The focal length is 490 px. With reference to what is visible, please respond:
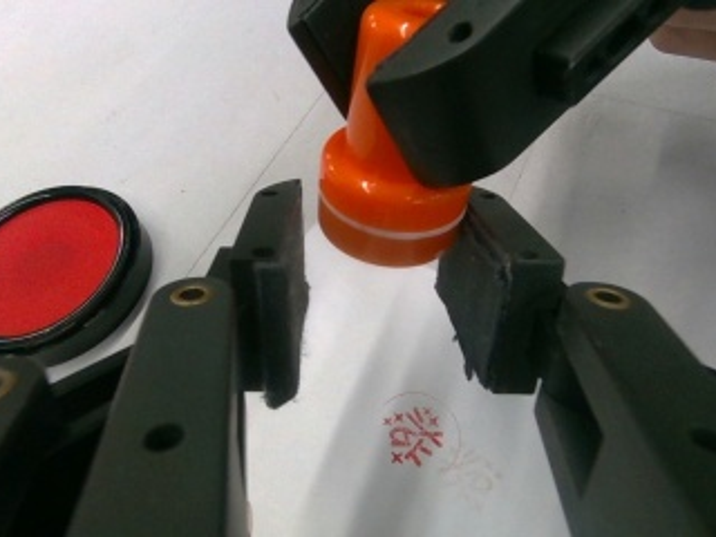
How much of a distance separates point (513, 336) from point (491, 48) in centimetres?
4.5

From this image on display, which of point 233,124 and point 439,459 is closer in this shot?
point 439,459

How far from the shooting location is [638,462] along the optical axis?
0.053 m

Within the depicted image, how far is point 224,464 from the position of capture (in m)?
0.047

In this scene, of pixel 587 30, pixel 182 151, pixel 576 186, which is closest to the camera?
pixel 587 30

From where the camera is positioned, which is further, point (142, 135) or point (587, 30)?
point (142, 135)

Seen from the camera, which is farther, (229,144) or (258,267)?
(229,144)

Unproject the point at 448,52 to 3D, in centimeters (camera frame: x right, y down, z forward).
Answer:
(1.3, -3.0, 6.8)

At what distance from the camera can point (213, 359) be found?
0.060 m

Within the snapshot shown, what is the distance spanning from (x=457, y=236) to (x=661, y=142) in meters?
0.135

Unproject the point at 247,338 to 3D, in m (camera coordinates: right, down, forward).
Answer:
(-0.018, 0.011, 0.078)

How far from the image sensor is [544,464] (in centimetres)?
12.5

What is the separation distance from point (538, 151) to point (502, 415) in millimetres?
102

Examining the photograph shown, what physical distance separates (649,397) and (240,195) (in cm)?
15.4

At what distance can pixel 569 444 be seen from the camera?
0.071 meters

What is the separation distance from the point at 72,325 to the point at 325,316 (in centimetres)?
7.7

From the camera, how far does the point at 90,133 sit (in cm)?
20.9

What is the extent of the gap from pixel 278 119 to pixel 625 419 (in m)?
0.180

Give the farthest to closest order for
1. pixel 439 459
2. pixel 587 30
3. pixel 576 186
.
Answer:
pixel 576 186
pixel 439 459
pixel 587 30

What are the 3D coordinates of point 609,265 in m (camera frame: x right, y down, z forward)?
(0.079, -0.001, 0.156)

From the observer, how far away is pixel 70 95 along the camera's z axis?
0.739 ft

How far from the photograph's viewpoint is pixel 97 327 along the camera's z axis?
0.148 metres

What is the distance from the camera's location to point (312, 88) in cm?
21.4
